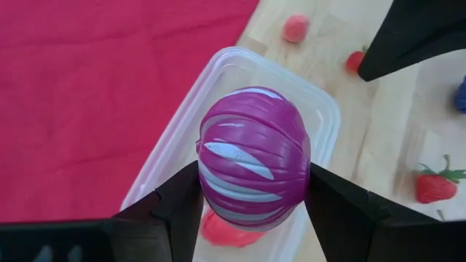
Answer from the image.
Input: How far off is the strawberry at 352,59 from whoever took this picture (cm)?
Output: 27.6 centimeters
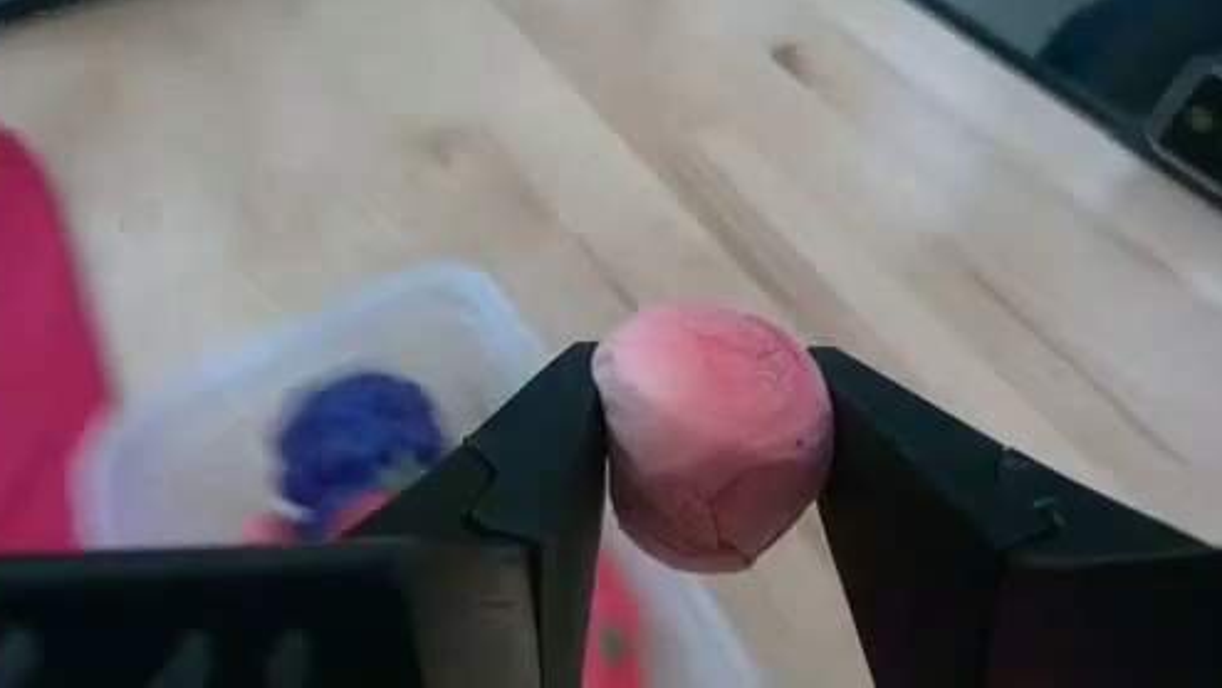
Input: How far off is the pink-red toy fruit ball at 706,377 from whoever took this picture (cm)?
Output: 8.8 centimeters
